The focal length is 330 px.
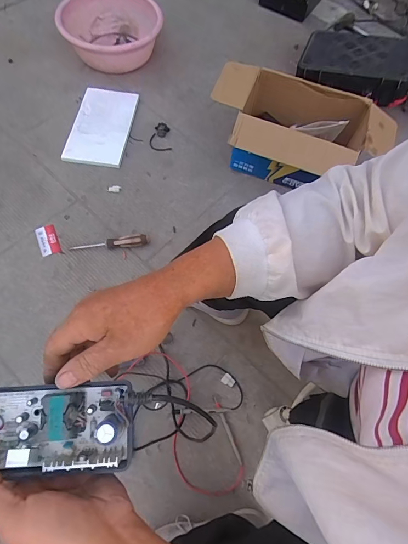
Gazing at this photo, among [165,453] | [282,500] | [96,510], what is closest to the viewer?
[96,510]

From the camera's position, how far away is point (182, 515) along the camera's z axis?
648 mm

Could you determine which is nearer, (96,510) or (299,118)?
(96,510)

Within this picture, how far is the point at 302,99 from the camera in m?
0.98

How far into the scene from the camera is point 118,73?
1177 mm

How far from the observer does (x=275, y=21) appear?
1.40 m

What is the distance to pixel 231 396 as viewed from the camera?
0.75 meters

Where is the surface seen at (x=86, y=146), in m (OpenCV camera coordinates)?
(-0.367, -0.392, 1.027)

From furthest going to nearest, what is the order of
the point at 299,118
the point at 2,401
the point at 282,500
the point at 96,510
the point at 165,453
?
the point at 299,118, the point at 165,453, the point at 282,500, the point at 2,401, the point at 96,510

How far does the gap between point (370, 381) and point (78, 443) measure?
254 millimetres

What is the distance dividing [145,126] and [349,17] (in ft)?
3.97

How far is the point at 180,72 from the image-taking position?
4.148 feet

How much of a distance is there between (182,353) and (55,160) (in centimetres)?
70.1

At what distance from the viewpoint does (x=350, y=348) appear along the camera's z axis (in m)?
0.29

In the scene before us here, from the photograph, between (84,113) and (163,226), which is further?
(84,113)

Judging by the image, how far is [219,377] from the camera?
76.7 centimetres

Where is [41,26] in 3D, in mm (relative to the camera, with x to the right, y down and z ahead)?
(-617, -937, 1255)

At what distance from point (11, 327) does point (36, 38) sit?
1122 mm

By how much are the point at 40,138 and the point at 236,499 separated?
1.12 m

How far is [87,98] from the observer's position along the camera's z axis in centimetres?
109.4

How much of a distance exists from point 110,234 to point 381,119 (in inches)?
31.15

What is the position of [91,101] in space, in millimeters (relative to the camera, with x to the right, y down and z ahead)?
(-371, -564, 1089)

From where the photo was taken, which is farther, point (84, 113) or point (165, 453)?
point (84, 113)
